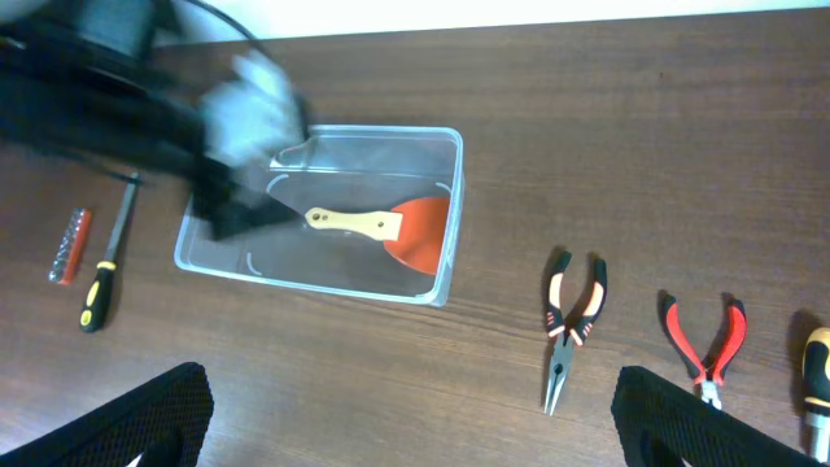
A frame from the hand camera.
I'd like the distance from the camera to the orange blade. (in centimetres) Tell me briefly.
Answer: 49.8 cm, roughly.
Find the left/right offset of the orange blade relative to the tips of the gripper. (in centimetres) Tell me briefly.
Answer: 0.4 cm right, approximately.
